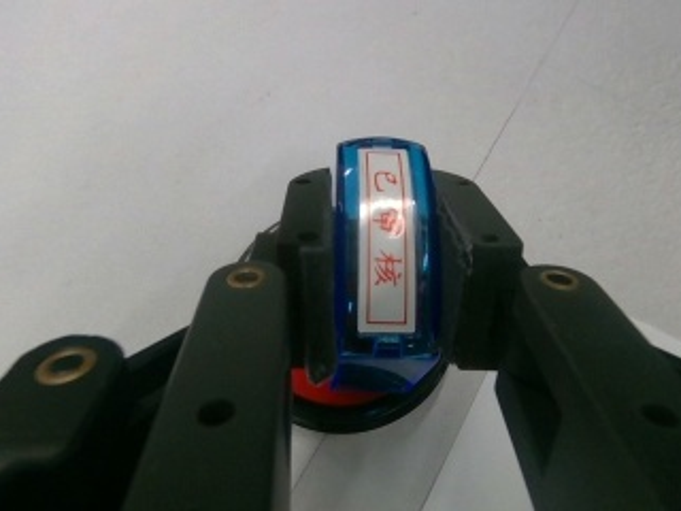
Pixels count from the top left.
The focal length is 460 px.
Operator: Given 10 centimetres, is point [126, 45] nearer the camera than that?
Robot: No
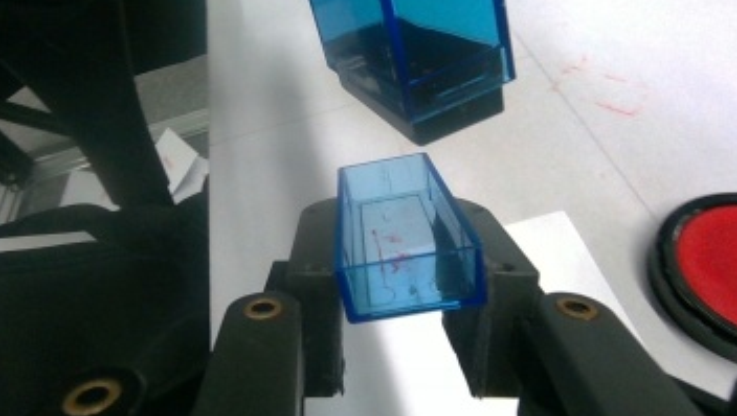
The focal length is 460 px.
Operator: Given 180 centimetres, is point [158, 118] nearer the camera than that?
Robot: Yes
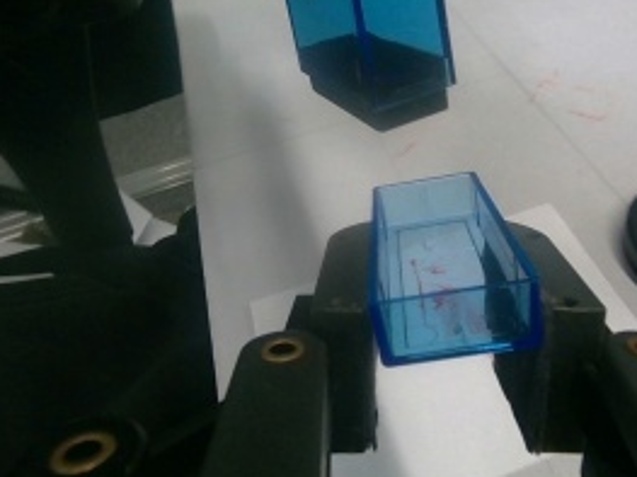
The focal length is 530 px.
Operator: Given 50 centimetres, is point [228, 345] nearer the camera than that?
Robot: Yes
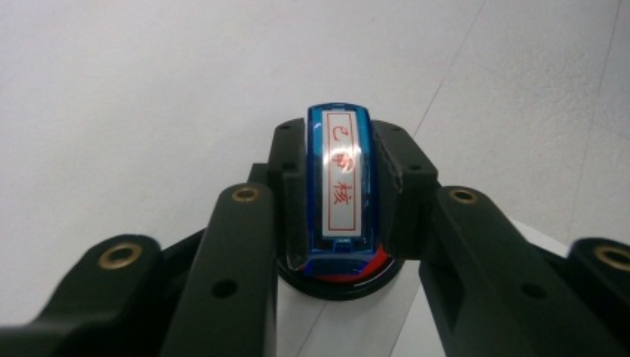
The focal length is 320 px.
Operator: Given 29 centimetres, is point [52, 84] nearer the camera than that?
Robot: Yes
